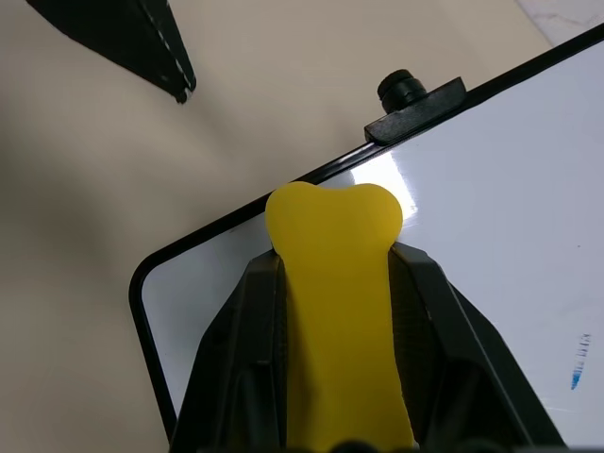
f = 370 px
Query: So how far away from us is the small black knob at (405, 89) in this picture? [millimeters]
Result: From the viewpoint of this photo, the small black knob at (405, 89) is 112 mm away.
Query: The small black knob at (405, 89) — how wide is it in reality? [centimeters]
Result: In reality, the small black knob at (405, 89) is 1.2 cm wide.
